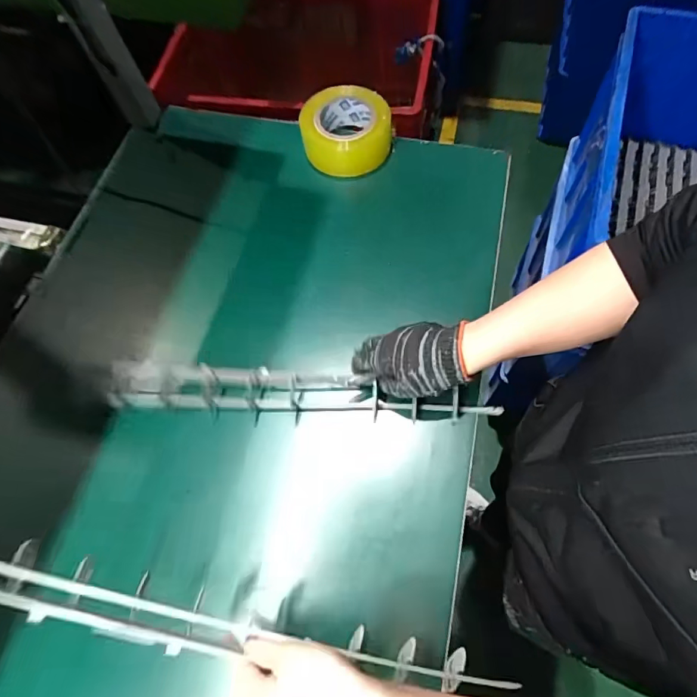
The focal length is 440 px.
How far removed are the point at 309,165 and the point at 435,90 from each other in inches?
36.07

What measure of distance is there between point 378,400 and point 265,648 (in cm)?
25.3

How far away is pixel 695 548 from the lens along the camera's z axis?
192 mm

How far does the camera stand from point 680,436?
0.686 feet

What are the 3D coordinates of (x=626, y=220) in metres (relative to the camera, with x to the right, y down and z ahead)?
(0.561, -0.258, 0.840)

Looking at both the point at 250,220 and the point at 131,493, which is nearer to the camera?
the point at 131,493

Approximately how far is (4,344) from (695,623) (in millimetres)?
700

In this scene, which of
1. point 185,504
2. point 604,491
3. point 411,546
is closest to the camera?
point 604,491

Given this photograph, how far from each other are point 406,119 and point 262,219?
71.0 centimetres

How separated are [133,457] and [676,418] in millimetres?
504

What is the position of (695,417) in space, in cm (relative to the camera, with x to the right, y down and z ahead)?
(16.9, 3.3, 20.4)

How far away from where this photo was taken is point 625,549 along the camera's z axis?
0.23 meters

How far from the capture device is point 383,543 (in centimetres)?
46.5

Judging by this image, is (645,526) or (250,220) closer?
(645,526)

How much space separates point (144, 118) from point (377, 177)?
390mm

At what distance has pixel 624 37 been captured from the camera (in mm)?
707

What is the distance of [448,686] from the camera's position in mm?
395

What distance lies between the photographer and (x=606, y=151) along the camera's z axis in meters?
0.73

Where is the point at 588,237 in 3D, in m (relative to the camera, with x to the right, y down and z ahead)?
(0.473, -0.220, 0.829)

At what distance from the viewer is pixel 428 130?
1811 mm

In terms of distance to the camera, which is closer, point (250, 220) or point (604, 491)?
point (604, 491)

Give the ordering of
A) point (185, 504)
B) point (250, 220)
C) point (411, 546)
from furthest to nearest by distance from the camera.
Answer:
1. point (250, 220)
2. point (185, 504)
3. point (411, 546)

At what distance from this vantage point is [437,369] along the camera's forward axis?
442 millimetres
